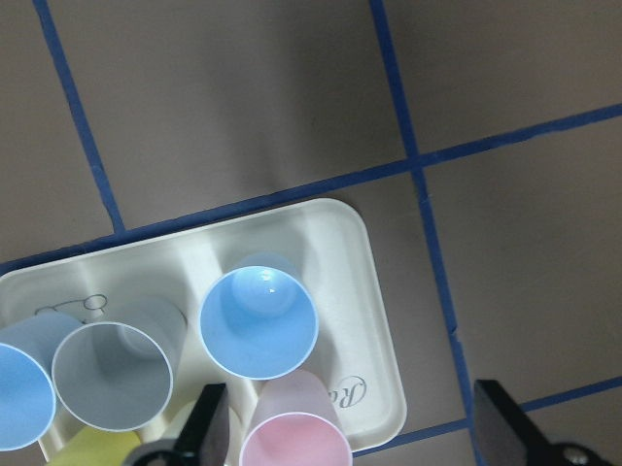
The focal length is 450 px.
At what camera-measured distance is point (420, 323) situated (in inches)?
15.17

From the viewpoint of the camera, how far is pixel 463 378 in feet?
1.302

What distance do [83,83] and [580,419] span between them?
50.9 cm

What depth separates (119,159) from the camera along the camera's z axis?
346 mm

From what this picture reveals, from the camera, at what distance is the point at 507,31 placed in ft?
1.128

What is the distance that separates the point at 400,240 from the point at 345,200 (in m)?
0.057

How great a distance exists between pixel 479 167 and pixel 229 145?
0.199 meters

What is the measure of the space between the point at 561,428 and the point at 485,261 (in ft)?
0.588

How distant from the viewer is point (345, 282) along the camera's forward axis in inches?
14.65

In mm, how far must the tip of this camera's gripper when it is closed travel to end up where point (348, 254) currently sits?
212

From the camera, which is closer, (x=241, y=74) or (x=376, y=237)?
(x=241, y=74)

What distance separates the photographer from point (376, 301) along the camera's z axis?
0.373 metres

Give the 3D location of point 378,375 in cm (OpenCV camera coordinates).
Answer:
(5.6, 12.1, 38.9)

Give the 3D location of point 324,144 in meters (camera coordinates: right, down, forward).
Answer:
(0.008, -0.071, 0.352)

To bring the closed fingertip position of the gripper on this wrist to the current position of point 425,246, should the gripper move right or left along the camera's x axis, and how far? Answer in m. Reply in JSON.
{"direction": "right", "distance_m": 0.080}

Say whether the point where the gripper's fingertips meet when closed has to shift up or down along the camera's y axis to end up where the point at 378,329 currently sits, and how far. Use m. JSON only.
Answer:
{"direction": "down", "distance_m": 0.023}

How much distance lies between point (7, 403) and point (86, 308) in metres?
0.084

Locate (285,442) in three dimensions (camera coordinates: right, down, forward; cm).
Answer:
(-2.2, 16.4, 35.5)

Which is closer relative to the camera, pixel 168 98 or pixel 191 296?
pixel 168 98

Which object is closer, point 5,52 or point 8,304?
point 5,52

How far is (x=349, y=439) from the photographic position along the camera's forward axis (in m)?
0.398

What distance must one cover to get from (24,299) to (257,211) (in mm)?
199

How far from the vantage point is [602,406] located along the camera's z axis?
40.9 cm

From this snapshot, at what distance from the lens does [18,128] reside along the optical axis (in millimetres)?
338

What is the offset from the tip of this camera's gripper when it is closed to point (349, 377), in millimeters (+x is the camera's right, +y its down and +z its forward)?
(18, 65, 228)
